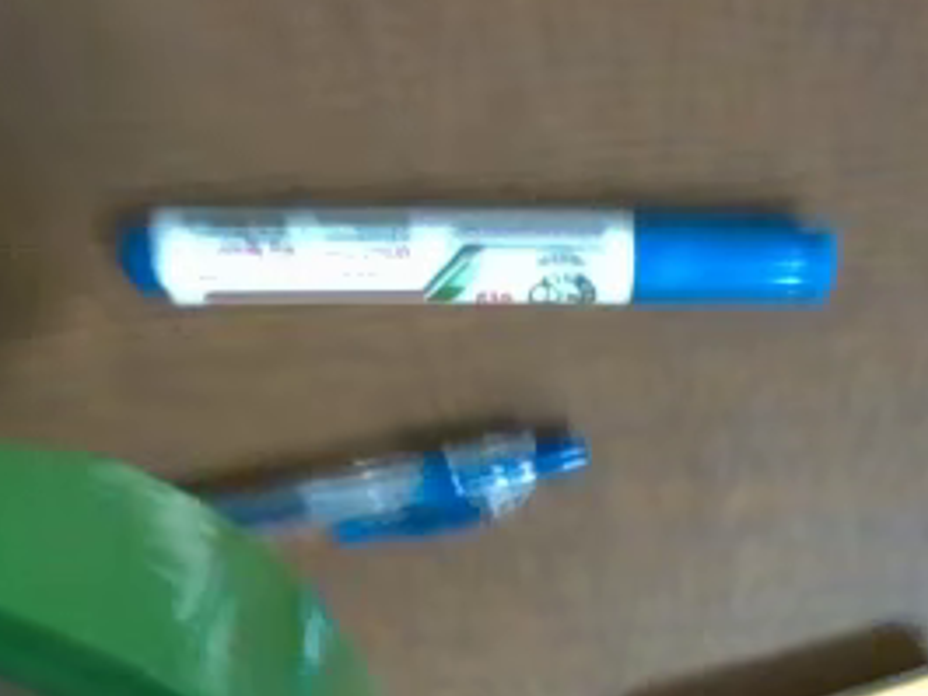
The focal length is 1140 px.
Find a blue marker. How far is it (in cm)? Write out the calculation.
Location: (201, 253)
Endpoints: (120, 255), (835, 255)
Apparent span = 835 - 120 = 715 px
Actual span ≈ 14.2 cm
Depth = focal length * actual span / apparent span = 1140 * 14.2 / 715 = 22.6 cm
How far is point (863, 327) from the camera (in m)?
0.233
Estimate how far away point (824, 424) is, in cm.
23.5
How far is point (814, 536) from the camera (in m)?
0.237
